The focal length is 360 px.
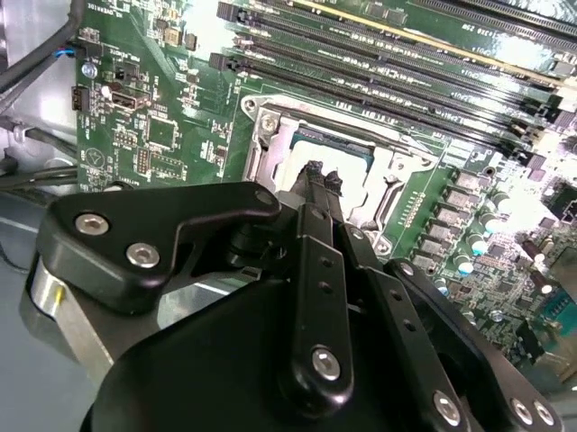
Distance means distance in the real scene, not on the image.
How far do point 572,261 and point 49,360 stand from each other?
26.9 cm

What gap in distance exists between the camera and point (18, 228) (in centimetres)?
23.4

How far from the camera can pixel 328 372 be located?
0.200 ft

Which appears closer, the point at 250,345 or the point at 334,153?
the point at 250,345

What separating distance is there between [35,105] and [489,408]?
0.879 ft

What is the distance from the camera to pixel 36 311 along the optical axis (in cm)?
7.7

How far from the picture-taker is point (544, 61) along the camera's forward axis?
0.154 metres

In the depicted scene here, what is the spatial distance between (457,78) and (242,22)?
10.0cm

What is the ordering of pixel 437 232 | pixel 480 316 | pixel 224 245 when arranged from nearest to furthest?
pixel 224 245, pixel 437 232, pixel 480 316

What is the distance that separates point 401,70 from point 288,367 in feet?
0.482

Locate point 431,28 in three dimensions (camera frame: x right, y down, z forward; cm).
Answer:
(6.3, -8.1, 15.4)

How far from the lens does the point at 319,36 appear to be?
0.161 meters

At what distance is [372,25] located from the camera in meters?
0.157

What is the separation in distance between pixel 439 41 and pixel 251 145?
0.100 metres

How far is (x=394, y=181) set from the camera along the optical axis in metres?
0.186

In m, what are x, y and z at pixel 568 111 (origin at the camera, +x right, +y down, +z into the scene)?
(0.117, -0.043, 0.147)

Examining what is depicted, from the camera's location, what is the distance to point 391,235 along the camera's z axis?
0.204m

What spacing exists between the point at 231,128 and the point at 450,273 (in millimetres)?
151

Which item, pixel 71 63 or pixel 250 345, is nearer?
pixel 250 345

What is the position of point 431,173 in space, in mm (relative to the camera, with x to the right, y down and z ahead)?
(75, -21, 184)

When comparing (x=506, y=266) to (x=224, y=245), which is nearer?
(x=224, y=245)

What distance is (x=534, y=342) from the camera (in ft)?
0.672

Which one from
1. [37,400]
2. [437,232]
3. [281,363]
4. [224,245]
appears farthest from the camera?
[437,232]
